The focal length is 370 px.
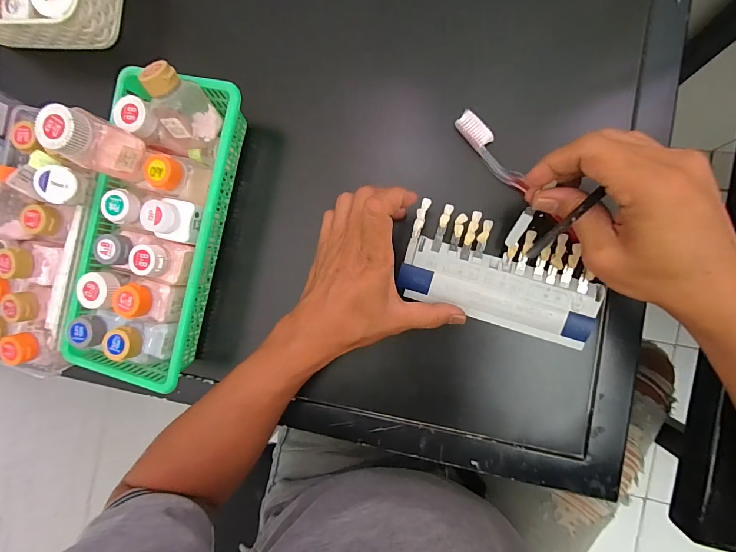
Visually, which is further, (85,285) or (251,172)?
(251,172)

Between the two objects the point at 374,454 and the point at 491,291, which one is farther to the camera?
the point at 374,454

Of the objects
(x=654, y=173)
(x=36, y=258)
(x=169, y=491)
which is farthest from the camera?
(x=36, y=258)

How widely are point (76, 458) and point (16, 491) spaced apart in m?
0.107

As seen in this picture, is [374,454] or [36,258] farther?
[374,454]

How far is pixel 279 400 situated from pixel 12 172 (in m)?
0.337

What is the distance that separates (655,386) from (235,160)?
0.570m

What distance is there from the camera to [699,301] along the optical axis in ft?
0.700

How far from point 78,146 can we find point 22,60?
1.165 feet

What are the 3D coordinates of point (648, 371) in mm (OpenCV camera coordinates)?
(360, 122, 469)

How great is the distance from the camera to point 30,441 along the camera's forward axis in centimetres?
67.4

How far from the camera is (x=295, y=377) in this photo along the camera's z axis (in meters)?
0.319

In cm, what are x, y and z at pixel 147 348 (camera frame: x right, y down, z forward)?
(-21.6, 7.1, 35.8)

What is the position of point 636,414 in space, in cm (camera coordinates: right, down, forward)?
(33.8, 17.4, 46.2)

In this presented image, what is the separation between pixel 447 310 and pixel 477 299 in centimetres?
3.4

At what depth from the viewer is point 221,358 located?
450 mm

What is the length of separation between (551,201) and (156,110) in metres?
0.357

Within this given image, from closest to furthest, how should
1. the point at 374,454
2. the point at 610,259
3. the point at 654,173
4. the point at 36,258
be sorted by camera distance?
the point at 654,173 < the point at 610,259 < the point at 36,258 < the point at 374,454

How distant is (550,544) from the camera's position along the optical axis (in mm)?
454

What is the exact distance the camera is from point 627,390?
327 mm

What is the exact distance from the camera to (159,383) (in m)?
0.352

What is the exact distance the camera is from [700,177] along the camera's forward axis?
0.207 m

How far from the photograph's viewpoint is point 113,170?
328 millimetres
